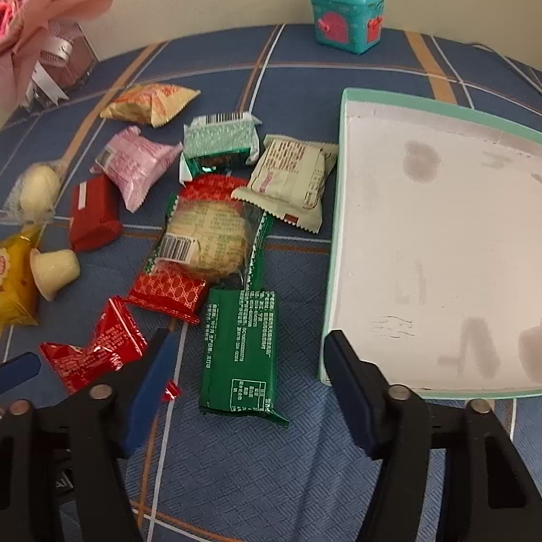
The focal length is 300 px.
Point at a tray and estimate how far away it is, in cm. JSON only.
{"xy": [477, 248], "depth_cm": 16.5}
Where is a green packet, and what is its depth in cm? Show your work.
Pixel: (241, 349)
Edge pixels: (203, 352), (277, 357)
Size in pixels = √((277 - 203)² + (357 - 352)²) = 74 px
True size ≈ 4.0 cm
Distance from the camera = focal length × true size / size in pixels = 300 × 4.0 / 74 = 16.2 cm
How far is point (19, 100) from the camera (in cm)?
30.7
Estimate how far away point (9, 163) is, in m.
0.367
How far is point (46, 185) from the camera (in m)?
0.255
